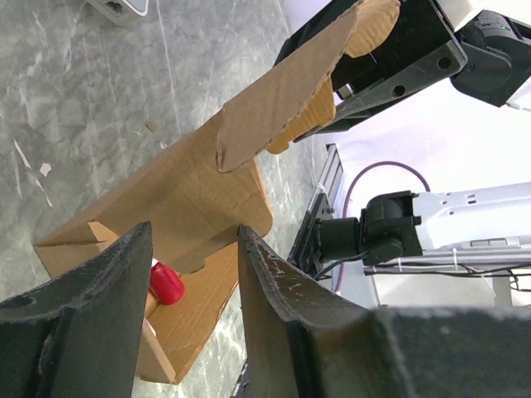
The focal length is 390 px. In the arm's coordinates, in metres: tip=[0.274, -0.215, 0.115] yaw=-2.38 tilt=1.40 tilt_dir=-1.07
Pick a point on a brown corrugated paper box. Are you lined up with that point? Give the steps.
Brown corrugated paper box: at (196, 192)
Going straight down, the gripper lands at: (66, 251)
Offset right in the image ≈ -0.005 m (measured parallel to the ground, though from here the point appears right of the landing spot)
Offset up in the image ≈ 0.013 m
Image right, in the arm's axes = (cos(yaw), sin(yaw)) = (cos(-2.38), sin(-2.38)) = (-0.724, -0.690)
Image up, in the arm's axes = (-sin(yaw), cos(yaw)) = (0.690, -0.724)
Move = offset right · image right + offset up · image up = -0.005 · (-0.724, -0.690) + 0.013 · (0.690, -0.724) = (0.013, -0.006) m
New position = tip + move = (0.274, -0.215) + (0.013, -0.006) = (0.287, -0.221) m
Distance to move = √(0.013² + (-0.006)²) = 0.014 m
Lined up (within 0.02 m)? 0.014 < 0.02, so yes
